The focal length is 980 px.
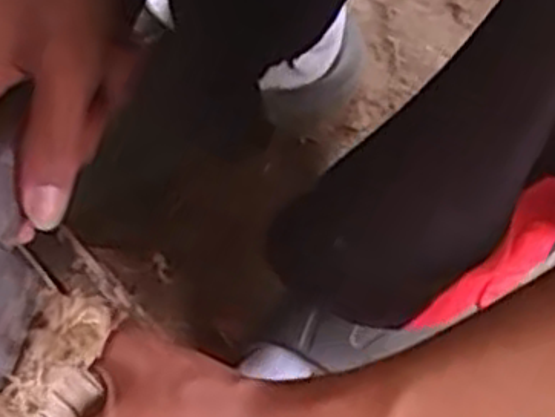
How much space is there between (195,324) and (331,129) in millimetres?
148

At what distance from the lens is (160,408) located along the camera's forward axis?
15.17 inches

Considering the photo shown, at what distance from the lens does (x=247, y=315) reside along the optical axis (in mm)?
567

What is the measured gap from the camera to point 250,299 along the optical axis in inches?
22.38

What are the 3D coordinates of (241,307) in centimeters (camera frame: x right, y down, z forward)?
(-2.1, 5.8, 56.9)

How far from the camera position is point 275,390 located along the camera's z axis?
1.281 feet

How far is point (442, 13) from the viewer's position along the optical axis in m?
0.653

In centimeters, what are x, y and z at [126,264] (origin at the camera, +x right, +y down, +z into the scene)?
(-8.7, 3.2, 55.9)

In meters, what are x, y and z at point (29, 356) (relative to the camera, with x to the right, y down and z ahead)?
(-0.096, 0.057, 0.371)

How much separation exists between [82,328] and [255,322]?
20.1 centimetres

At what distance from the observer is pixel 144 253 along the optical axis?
1.836 ft

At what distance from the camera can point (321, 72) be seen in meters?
0.594

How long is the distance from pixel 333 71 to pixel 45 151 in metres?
0.258

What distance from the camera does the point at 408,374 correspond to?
36.7cm

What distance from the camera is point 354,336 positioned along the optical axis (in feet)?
1.660
